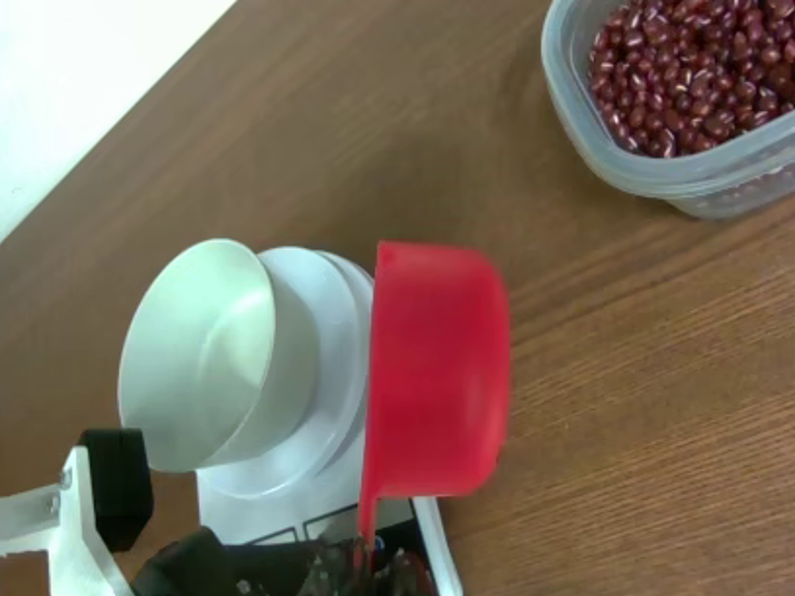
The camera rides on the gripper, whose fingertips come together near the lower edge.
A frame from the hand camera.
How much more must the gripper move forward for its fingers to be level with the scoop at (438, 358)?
1.8 centimetres
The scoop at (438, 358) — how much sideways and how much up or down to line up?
Right: 0.9 centimetres; up: 2.9 centimetres
